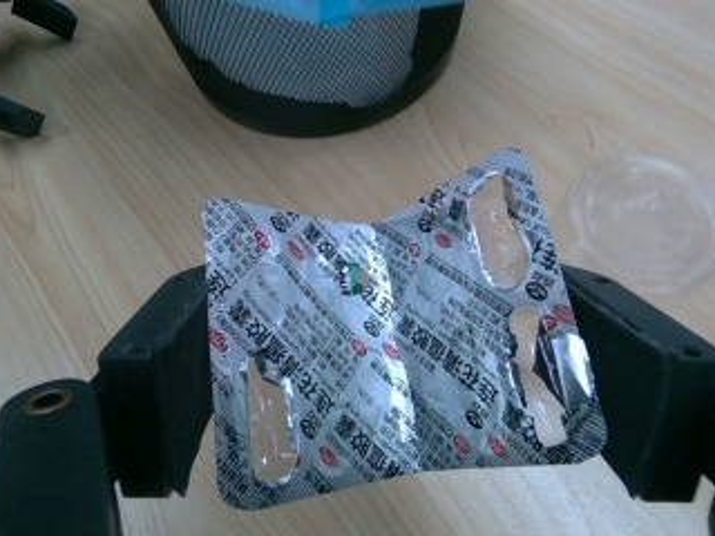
Q: Compared to the spot at [273, 255], how much farther from the lens is the spot at [693, 195]?
[A] 0.176 metres
[B] 0.053 metres
[C] 0.096 metres
A: A
Q: Which sits further from the lens, the spot at [130, 293] or the spot at [579, 324]?
[A] the spot at [579, 324]
[B] the spot at [130, 293]
A: B
Q: Find the distance between the silver foil blister pack @ [394, 345] and the camera.
[A] 0.020 metres
[B] 0.042 metres
[C] 0.086 metres
A: C
